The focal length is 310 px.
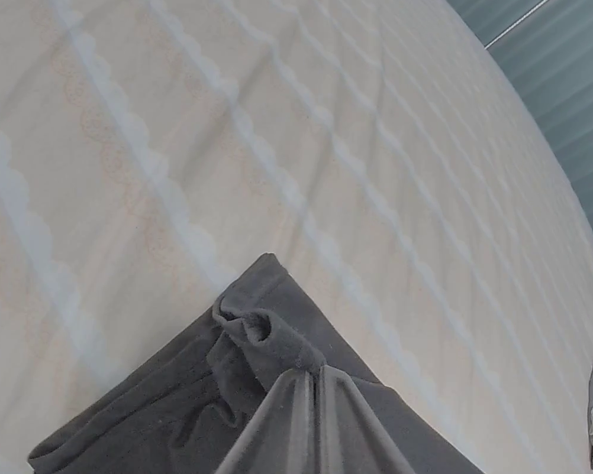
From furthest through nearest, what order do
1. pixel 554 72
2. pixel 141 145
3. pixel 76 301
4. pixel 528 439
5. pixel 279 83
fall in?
pixel 554 72, pixel 528 439, pixel 279 83, pixel 141 145, pixel 76 301

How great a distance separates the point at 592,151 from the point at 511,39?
661 millimetres

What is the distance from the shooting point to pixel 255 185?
20.6cm

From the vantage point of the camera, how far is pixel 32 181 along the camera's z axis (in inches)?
5.20

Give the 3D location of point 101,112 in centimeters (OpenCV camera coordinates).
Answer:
(-12.1, -7.5, 16.3)

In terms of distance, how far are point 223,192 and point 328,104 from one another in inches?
5.84

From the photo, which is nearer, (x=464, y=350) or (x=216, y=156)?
(x=216, y=156)

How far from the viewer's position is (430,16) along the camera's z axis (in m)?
0.646

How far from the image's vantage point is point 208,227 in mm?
180

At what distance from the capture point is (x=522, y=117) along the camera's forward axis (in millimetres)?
800

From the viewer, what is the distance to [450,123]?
16.53 inches

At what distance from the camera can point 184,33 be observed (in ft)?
0.707

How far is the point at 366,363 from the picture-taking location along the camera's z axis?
204 mm

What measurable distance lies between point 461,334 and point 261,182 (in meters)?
0.234

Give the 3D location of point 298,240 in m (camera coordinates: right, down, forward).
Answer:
(0.001, 0.002, 0.210)

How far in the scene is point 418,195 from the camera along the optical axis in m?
0.302

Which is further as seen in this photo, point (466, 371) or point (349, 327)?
point (466, 371)

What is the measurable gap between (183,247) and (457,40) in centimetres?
92.7

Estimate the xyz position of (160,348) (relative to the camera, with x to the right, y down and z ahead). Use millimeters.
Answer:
(-69, 57, 146)

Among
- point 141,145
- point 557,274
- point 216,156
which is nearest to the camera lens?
point 141,145

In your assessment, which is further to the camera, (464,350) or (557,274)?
(557,274)

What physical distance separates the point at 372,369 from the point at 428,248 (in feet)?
0.441

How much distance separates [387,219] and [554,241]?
54.2 cm
